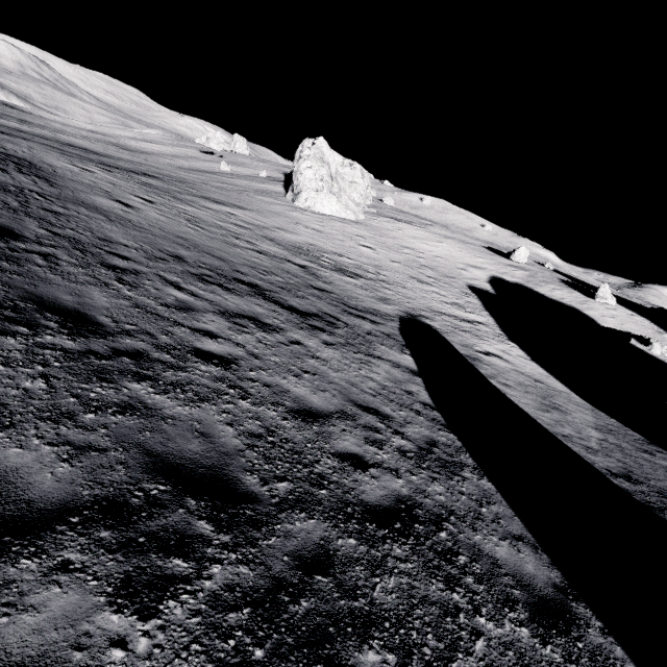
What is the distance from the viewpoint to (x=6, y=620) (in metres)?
2.08

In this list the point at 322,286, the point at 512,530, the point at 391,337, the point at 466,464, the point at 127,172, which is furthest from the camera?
the point at 127,172

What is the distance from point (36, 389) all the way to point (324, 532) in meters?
3.70

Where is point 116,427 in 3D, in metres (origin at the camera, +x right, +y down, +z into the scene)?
(-2.51, 1.09, 3.86)

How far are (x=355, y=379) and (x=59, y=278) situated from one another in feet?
21.6

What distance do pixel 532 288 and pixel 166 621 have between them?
116 ft

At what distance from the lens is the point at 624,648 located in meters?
3.96

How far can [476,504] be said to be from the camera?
18.1 feet

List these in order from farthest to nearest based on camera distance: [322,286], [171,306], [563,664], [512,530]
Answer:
[322,286] → [171,306] → [512,530] → [563,664]

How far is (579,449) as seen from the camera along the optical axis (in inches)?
396

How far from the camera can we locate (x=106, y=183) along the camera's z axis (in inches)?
675

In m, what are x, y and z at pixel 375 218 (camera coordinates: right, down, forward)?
(5.03, -13.74, 39.78)

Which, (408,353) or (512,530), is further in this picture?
(408,353)

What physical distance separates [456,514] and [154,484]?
168 inches

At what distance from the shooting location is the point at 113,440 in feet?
12.1

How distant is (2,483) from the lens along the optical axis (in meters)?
2.79

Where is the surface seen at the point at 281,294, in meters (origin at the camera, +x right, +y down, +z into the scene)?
(-1.90, -1.44, 12.30)

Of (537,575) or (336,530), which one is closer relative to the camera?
(336,530)

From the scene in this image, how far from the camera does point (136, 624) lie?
2.33m

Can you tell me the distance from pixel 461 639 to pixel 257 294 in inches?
383

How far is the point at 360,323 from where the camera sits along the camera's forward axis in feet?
42.8

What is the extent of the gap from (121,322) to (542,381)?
55.3 feet

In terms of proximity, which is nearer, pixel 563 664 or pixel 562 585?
pixel 563 664
